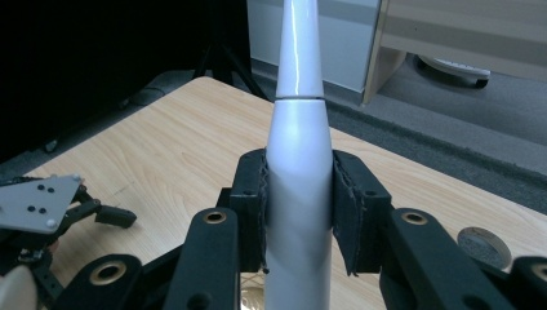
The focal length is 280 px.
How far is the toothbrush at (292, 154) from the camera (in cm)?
9.5
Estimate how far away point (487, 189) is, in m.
1.060
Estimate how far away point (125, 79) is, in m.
1.405
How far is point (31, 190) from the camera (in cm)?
21.9
